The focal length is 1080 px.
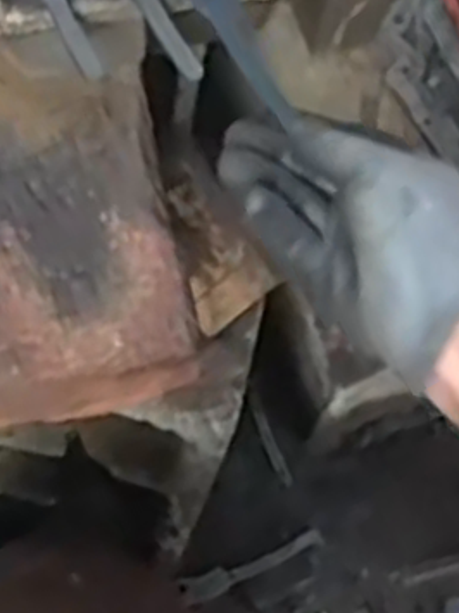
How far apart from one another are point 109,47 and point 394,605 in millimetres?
592

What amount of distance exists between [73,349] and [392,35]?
1.213 ft

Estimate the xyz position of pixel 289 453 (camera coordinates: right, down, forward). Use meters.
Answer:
(0.052, 0.130, 0.989)

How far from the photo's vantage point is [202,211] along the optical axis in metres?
0.60

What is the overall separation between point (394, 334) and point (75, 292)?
16.2 centimetres

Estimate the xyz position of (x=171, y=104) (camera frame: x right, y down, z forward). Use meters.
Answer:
(-0.044, -0.153, 0.815)

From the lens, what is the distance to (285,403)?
0.99 metres

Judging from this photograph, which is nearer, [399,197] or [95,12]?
[399,197]

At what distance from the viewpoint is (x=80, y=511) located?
2.658 ft

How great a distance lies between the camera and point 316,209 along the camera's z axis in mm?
491

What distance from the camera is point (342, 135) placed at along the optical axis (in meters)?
0.47

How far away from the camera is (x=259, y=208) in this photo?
0.47m

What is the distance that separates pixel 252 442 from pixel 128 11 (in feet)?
1.76

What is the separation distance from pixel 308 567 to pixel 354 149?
1.898ft

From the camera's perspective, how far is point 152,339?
1.674ft

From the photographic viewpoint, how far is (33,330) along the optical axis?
1.648ft

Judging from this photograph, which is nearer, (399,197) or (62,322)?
(399,197)

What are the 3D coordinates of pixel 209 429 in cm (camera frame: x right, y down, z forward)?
(-1.1, 6.7, 60.6)

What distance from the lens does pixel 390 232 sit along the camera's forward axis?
43.7cm

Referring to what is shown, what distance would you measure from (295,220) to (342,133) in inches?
1.73
